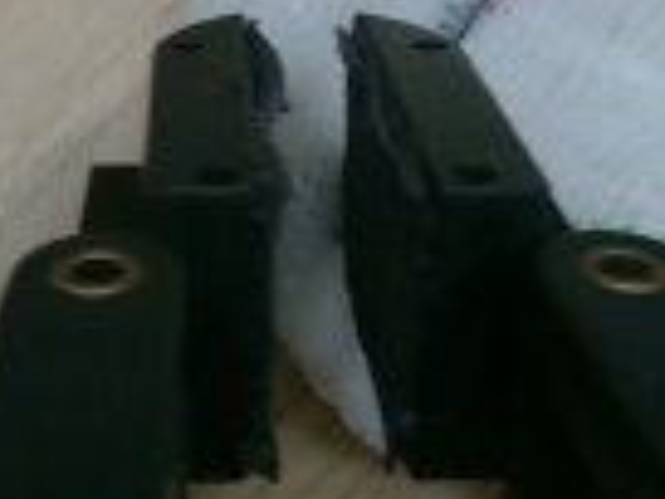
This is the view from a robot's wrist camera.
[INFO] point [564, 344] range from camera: 7.3 centimeters.
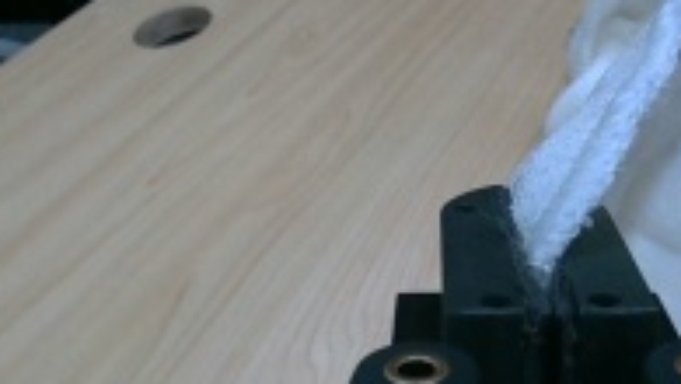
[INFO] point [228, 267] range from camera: 32.7 centimeters.
